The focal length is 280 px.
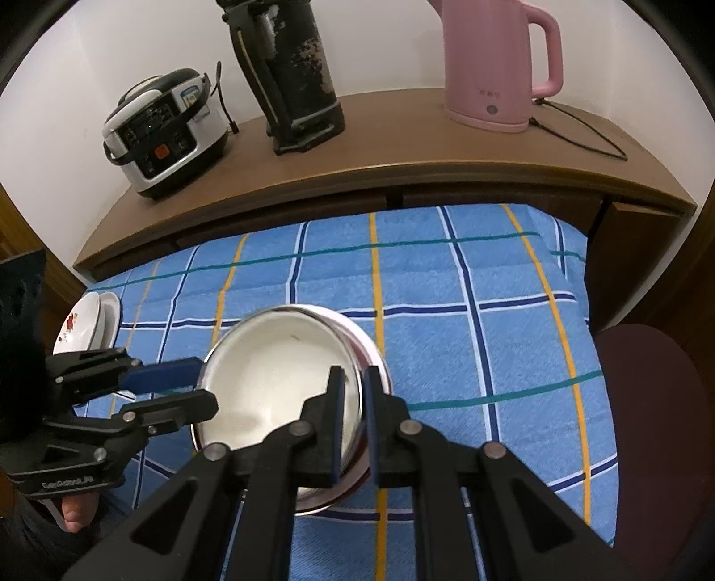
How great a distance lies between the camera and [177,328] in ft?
0.862

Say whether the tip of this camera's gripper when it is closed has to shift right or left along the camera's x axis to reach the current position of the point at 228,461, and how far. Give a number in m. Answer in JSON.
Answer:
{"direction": "left", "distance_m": 0.035}

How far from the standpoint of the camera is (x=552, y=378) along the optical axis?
166 millimetres

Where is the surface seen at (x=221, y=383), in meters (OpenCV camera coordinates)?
(-0.081, 0.050, 0.155)

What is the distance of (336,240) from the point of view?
0.285 m

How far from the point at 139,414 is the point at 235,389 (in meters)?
0.069

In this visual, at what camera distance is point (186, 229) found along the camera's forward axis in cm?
35.3

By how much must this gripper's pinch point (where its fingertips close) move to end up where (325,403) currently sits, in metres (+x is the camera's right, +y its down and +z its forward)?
(-0.009, -0.002, -0.038)

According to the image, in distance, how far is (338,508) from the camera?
0.150m

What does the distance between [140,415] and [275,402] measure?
0.085 metres

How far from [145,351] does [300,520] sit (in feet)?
0.842

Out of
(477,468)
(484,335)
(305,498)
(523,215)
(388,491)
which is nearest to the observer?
(477,468)

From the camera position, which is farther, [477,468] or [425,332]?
[425,332]

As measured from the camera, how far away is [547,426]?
0.487 feet

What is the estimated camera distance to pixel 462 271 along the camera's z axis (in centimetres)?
23.3

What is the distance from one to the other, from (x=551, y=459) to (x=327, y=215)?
34.8 cm

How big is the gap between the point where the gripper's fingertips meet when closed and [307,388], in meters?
0.044

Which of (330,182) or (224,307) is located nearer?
(224,307)

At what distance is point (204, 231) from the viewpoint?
14.00 inches

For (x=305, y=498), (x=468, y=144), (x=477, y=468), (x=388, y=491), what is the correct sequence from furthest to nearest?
(x=468, y=144)
(x=388, y=491)
(x=305, y=498)
(x=477, y=468)

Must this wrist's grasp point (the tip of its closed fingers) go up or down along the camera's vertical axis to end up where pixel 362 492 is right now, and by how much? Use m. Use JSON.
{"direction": "down", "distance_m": 0.091}

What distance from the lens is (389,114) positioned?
0.377 metres

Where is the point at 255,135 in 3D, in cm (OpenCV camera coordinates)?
(-18.6, -33.8, 44.3)

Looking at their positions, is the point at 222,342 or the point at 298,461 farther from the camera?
the point at 222,342

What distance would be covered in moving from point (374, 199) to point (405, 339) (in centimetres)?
18.9

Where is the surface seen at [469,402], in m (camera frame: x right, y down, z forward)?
(0.087, 0.070, 0.175)

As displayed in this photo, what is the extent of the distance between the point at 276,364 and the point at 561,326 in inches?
9.11
